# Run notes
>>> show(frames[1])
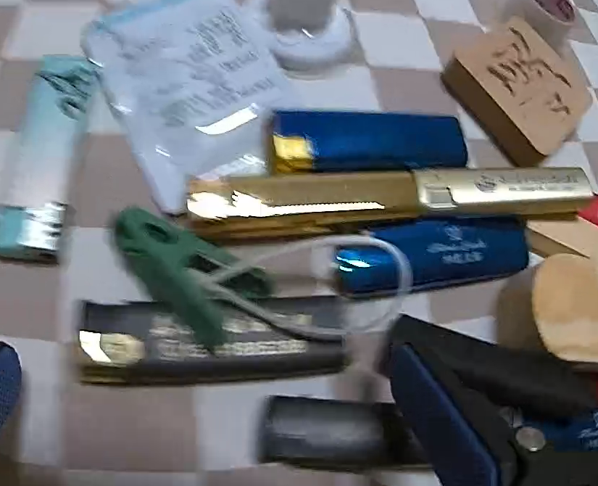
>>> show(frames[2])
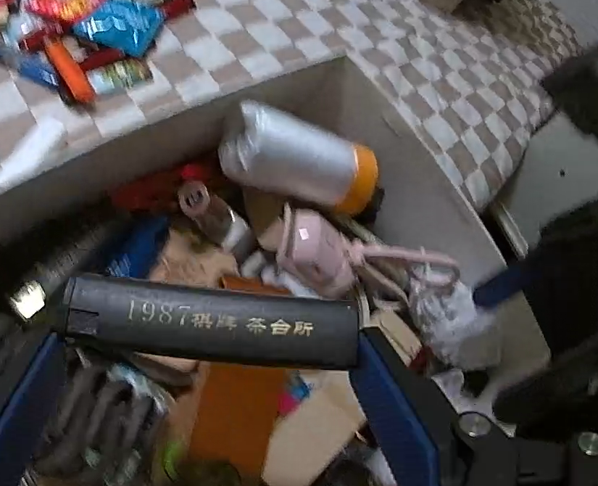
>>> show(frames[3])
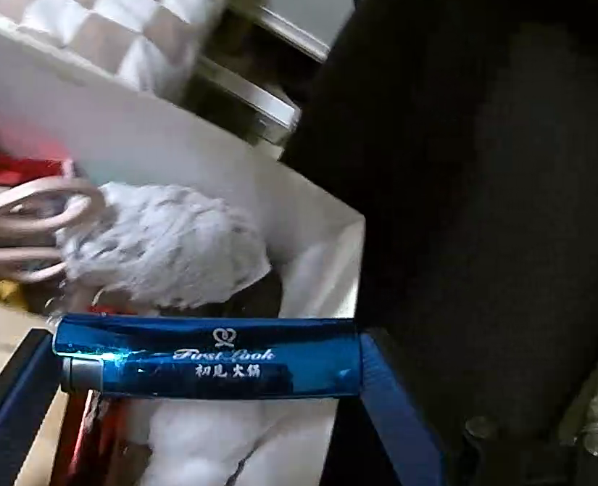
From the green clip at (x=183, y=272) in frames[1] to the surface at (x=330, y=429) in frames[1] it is 63 millimetres.
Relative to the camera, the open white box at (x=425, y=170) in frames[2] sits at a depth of 292 millimetres.
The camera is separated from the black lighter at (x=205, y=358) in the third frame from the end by 119 millimetres.
